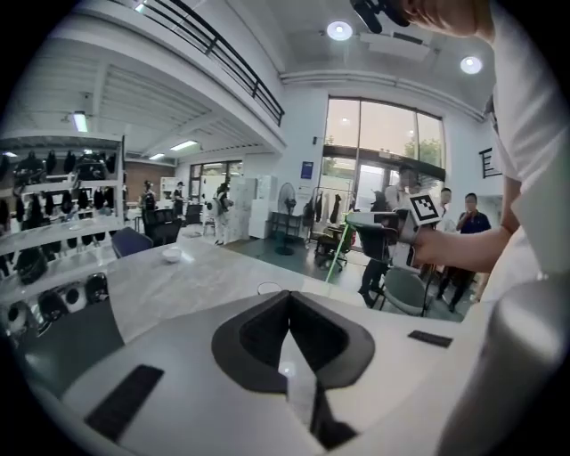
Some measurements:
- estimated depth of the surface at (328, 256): 2786 millimetres
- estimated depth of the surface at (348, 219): 282 millimetres
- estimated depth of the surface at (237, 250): 2726 millimetres
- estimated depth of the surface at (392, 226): 233 millimetres
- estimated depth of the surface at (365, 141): 2968 millimetres
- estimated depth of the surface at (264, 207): 3388 millimetres
